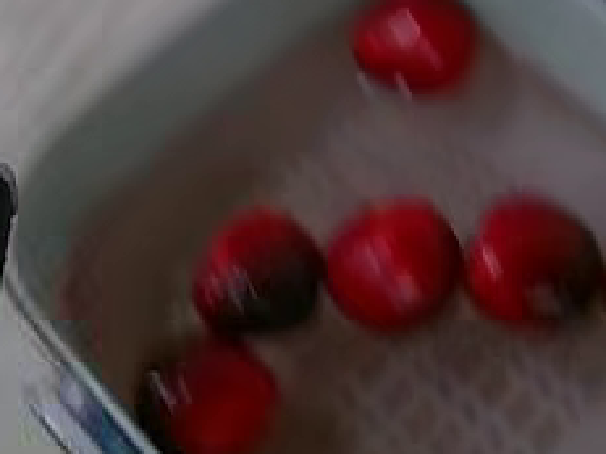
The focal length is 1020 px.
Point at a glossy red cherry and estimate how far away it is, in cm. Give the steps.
Position in the image: (536, 261)
Endpoints: (475, 236), (595, 296)
Size in the image = √((595 - 475)² + (296 - 236)²) = 134 px
Real size ≈ 3.0 cm
Distance from the camera = focal length · real size / size in the image = 1020 · 3.0 / 134 = 22.8 cm
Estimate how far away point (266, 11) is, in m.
0.27
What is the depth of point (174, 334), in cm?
27.1
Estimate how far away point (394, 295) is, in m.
0.23
